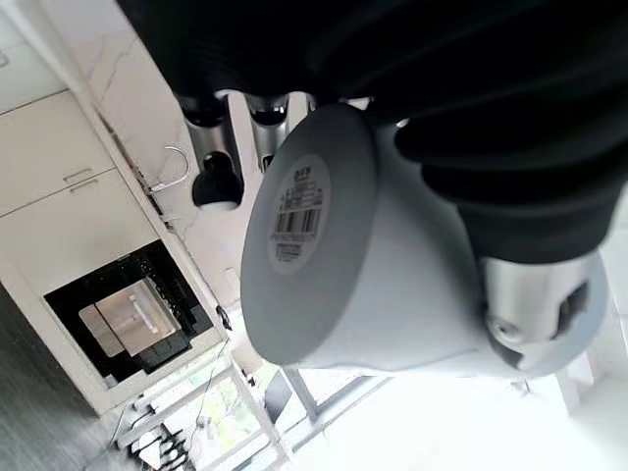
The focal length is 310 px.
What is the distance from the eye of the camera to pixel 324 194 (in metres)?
0.083

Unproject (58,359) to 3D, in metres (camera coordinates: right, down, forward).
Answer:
(-1.265, 0.521, 1.483)

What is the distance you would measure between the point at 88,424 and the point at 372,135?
199.1 centimetres

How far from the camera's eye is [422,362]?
8.7 cm

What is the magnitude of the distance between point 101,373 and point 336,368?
6.298ft

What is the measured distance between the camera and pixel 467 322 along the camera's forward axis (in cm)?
8.4

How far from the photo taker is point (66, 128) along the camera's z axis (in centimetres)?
146.4

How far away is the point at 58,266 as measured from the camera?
147.3cm

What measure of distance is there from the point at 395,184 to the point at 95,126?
6.161 ft

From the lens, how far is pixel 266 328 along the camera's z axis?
0.304 ft

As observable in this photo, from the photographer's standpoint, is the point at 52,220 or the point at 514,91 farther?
the point at 52,220

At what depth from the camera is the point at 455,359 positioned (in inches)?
3.54

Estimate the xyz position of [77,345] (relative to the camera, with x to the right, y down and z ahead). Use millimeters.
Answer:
(-1186, 459, 1500)

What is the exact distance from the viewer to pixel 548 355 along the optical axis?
0.091m

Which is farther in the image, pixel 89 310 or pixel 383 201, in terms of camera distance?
pixel 89 310

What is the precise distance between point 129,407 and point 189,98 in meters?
2.005

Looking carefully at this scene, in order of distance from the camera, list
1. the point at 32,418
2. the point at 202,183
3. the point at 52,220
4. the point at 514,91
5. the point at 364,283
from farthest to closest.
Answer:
the point at 52,220 → the point at 32,418 → the point at 202,183 → the point at 364,283 → the point at 514,91

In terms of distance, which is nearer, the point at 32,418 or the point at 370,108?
the point at 370,108

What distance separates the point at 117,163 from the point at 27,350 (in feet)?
3.084

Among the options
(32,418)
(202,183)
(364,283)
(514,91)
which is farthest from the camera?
(32,418)

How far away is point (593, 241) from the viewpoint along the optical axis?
61mm

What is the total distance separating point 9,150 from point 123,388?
124.7cm

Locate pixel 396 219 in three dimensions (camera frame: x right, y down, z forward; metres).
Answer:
(0.018, -0.008, 0.071)
